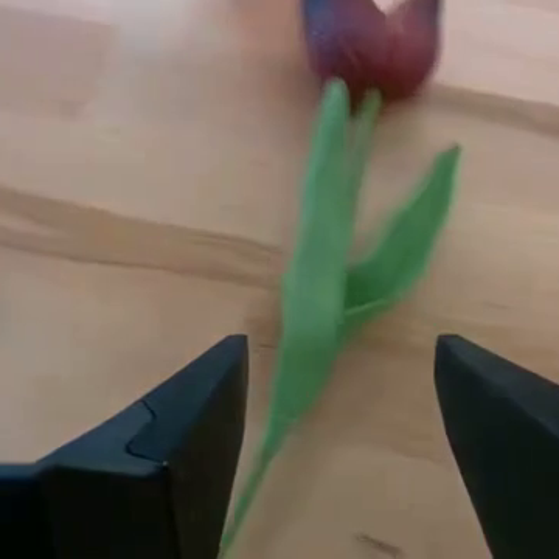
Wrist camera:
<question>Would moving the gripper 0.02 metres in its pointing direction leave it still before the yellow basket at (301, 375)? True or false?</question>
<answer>I can't see the yellow basket here.</answer>
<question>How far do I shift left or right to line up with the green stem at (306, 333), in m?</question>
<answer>The side offset from the fingertips to the green stem at (306, 333) works out to 0.010 metres left.</answer>
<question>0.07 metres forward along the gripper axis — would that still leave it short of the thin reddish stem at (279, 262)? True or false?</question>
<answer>There isn't a thin reddish stem in this view.</answer>
